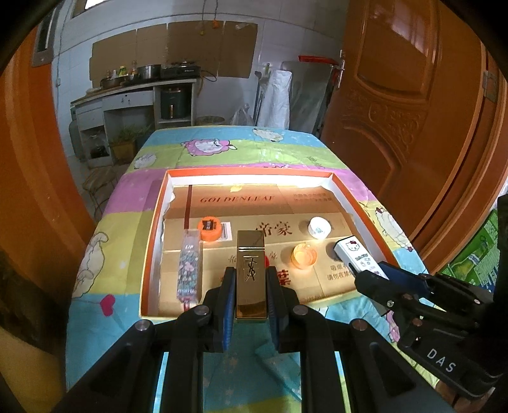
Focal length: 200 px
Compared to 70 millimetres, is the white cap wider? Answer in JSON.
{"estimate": false}
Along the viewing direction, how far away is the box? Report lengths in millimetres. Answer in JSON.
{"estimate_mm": 288}
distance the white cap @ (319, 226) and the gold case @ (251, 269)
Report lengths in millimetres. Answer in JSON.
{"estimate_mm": 166}
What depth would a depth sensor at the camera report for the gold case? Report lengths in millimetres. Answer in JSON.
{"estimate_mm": 115}
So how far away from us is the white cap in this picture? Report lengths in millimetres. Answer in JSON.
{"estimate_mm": 251}
